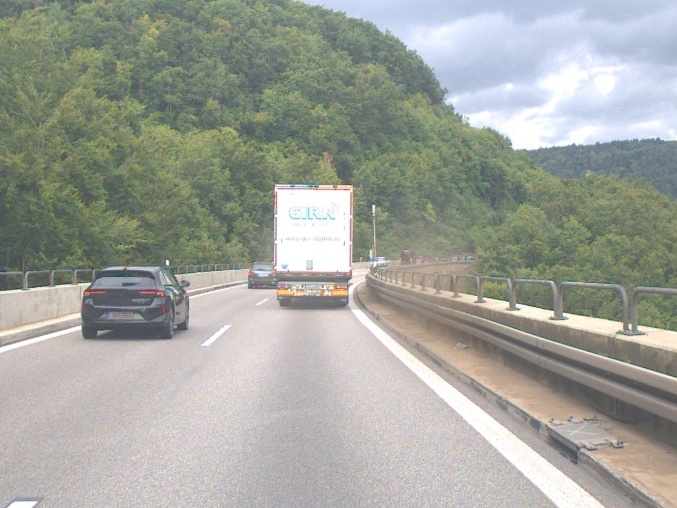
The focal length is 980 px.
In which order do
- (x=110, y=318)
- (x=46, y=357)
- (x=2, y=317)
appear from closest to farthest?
1. (x=46, y=357)
2. (x=110, y=318)
3. (x=2, y=317)

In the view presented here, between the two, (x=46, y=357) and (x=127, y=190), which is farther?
(x=127, y=190)

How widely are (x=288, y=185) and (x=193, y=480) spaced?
2460 centimetres

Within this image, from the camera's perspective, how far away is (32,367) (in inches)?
549

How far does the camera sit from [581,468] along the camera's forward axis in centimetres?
730

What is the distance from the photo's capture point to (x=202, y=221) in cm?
6923

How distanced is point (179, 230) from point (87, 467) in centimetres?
4940

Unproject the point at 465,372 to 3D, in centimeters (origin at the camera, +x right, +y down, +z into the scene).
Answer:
(166, 148, 1284)

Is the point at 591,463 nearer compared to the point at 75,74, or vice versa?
the point at 591,463

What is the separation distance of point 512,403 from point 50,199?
31893mm

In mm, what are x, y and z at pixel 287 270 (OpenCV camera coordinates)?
(-1640, 493, 31107)

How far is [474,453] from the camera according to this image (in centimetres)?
786

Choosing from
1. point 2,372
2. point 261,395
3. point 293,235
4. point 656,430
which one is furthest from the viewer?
point 293,235

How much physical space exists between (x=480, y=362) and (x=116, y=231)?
101ft

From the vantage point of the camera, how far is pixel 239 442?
8.10 m

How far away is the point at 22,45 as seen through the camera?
4948 cm

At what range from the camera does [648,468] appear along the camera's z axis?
6.66 meters

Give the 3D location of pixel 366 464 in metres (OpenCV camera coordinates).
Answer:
(0.21, 1.51, 7.36)

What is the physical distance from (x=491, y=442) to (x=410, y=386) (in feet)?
12.4

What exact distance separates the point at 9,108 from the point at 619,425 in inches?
1833

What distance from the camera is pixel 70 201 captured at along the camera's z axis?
140ft

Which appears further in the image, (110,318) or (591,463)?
(110,318)

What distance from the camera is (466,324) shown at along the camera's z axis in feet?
51.6
